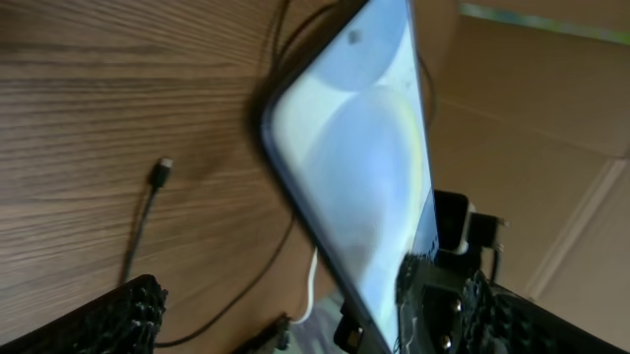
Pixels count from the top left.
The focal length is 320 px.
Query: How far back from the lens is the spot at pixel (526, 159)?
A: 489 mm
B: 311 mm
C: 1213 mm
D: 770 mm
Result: D: 770 mm
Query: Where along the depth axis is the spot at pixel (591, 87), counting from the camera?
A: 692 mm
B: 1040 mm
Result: A: 692 mm
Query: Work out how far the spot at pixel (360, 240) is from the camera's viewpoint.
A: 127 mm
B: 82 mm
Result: A: 127 mm
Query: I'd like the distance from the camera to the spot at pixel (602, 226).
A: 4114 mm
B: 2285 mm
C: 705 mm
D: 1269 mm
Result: C: 705 mm
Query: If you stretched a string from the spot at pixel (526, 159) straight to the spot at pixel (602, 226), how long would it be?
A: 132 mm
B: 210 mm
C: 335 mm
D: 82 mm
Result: B: 210 mm
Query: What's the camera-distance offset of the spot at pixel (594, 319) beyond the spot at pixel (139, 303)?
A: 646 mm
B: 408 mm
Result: A: 646 mm
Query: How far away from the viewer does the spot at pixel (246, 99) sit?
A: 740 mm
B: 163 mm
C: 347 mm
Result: C: 347 mm
